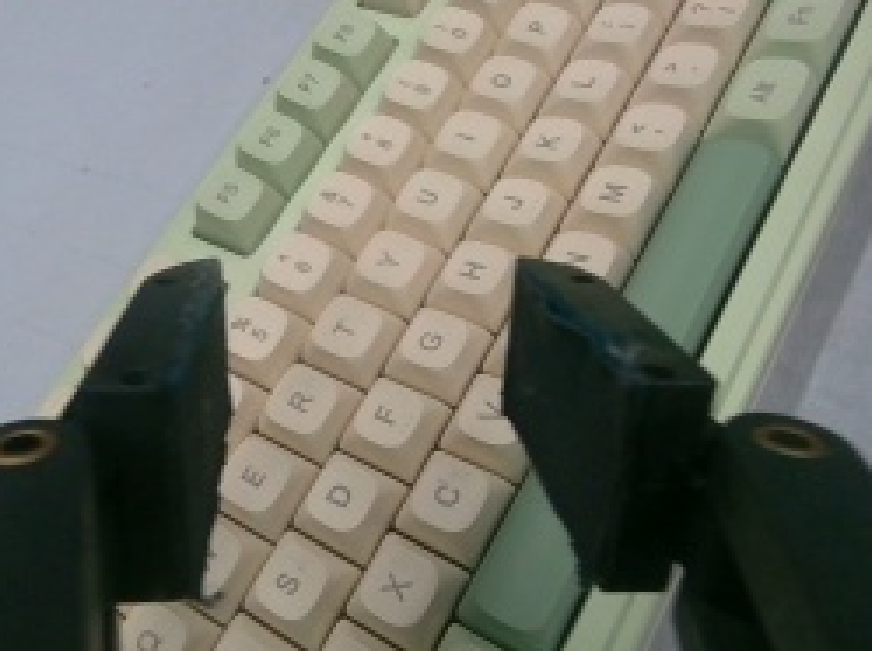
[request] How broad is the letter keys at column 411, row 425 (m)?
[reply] 0.016 metres
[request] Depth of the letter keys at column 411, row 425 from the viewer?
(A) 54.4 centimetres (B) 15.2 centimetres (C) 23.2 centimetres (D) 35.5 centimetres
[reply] B
